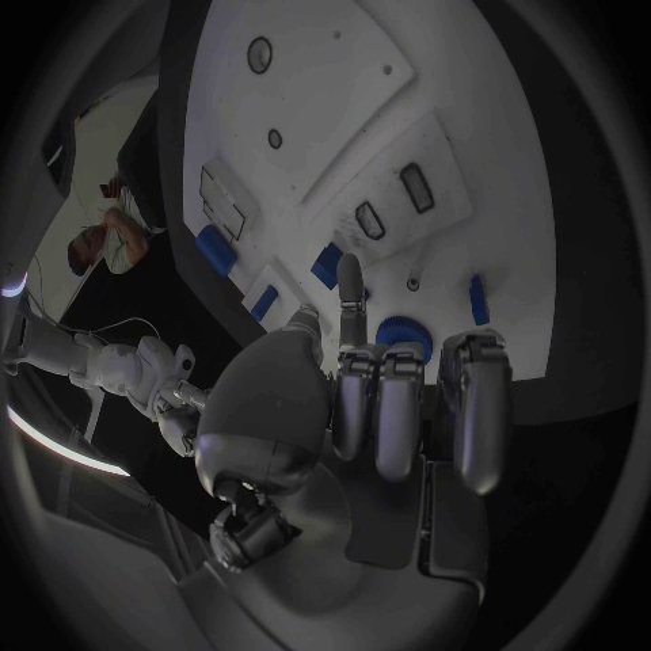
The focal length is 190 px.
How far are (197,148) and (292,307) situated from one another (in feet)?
0.649

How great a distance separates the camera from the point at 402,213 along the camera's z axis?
3.94 inches

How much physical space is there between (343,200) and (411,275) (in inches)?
2.61

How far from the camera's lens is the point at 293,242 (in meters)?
0.175

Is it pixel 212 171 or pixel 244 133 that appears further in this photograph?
pixel 212 171

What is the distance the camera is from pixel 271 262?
201mm

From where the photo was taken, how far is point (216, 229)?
0.216 meters

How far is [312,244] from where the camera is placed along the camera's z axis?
0.498ft

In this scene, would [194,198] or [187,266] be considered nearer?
[194,198]

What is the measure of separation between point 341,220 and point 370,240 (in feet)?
0.081

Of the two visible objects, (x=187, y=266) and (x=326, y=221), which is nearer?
(x=326, y=221)

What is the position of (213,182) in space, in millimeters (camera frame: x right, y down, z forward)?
(-112, -112, 138)

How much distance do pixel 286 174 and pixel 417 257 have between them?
10.8cm

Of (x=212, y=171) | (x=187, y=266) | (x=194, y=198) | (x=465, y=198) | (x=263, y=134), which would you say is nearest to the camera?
(x=465, y=198)

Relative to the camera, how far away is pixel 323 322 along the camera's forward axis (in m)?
0.239

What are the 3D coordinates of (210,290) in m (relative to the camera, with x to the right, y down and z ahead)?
(-0.309, -0.075, 0.421)

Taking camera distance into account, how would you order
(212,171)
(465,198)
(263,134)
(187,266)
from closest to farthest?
(465,198), (263,134), (212,171), (187,266)

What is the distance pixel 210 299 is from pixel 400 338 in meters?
0.506

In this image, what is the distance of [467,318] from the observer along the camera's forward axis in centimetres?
12.7

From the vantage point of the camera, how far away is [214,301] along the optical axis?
460 mm

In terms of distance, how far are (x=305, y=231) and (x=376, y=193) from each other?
77mm

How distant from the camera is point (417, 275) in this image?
0.415 feet

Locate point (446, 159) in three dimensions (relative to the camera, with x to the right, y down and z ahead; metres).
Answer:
(0.060, -0.068, 0.067)
